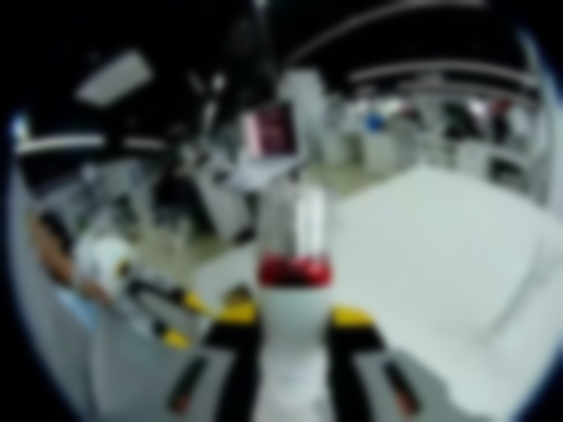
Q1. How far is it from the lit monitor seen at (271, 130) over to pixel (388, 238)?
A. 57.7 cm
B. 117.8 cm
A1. A. 57.7 cm

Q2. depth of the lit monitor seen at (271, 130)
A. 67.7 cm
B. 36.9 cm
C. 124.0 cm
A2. A. 67.7 cm

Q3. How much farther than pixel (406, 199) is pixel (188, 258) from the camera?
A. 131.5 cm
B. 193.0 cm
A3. A. 131.5 cm

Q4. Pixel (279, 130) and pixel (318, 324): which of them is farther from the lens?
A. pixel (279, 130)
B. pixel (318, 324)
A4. A. pixel (279, 130)

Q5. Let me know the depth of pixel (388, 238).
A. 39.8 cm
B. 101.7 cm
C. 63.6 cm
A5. A. 39.8 cm

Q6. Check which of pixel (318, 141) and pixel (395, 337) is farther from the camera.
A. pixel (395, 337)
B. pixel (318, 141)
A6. B. pixel (318, 141)

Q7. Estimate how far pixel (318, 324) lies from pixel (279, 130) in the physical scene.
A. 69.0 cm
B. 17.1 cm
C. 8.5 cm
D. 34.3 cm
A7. A. 69.0 cm

